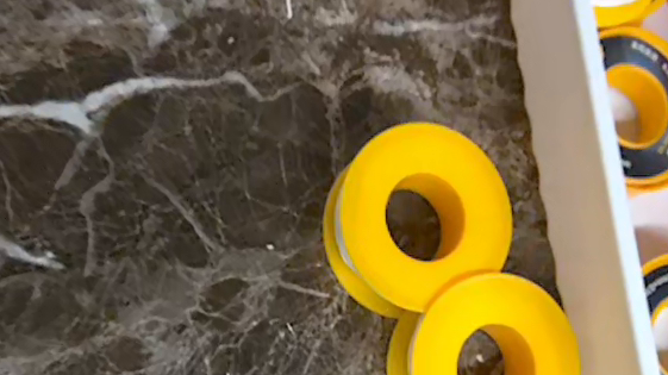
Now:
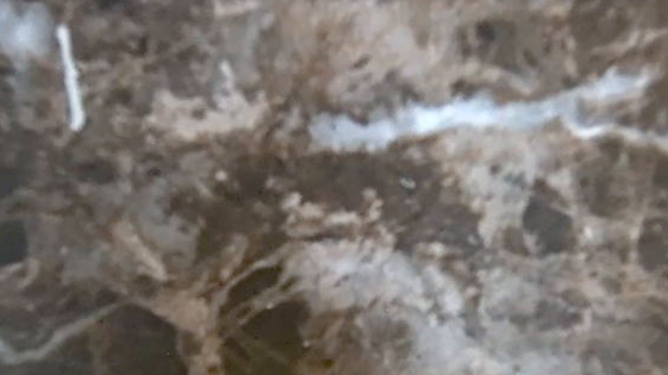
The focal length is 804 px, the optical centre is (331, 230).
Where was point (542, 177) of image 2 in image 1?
[458, 50]
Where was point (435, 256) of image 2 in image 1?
[420, 75]
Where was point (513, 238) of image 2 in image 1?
[449, 71]
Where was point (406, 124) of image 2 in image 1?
[408, 26]
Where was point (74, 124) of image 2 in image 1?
[288, 16]
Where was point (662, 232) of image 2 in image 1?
[504, 74]
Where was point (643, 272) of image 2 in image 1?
[499, 88]
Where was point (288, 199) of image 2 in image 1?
[365, 49]
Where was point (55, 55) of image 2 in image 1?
out of view
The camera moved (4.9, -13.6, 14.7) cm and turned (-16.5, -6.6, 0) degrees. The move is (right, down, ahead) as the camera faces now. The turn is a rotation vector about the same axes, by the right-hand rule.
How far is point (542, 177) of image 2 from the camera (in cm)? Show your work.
Same point in image 1: (458, 50)
Lens distortion: small, but non-square pixels can throw off triangulation
Depth by eye: about 11.2 cm
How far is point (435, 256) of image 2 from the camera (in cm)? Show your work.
Same point in image 1: (420, 75)
Lens distortion: small, but non-square pixels can throw off triangulation
Depth by eye: about 11.2 cm
